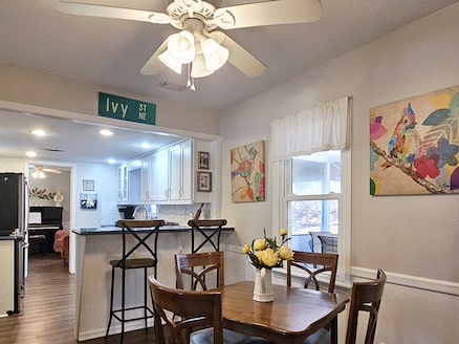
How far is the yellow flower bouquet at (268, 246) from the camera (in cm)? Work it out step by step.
Edges: (242, 250), (293, 251)
True span ≈ 28.1 cm
Span in the image = sqrt((293 - 242)^2 + (251 - 250)^2) = 51 px
Focal length ≈ 320 px
Depth = focal length * true span / span in the image = 320 * 28.1 / 51 = 176.3 cm
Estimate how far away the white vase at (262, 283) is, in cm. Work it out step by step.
Edges: (266, 268), (262, 302)
True span ≈ 19.2 cm
Span in the image = sqrt((266 - 262)^2 + (302 - 268)^2) = 34 px
Depth = focal length * true span / span in the image = 320 * 19.2 / 34 = 180.7 cm
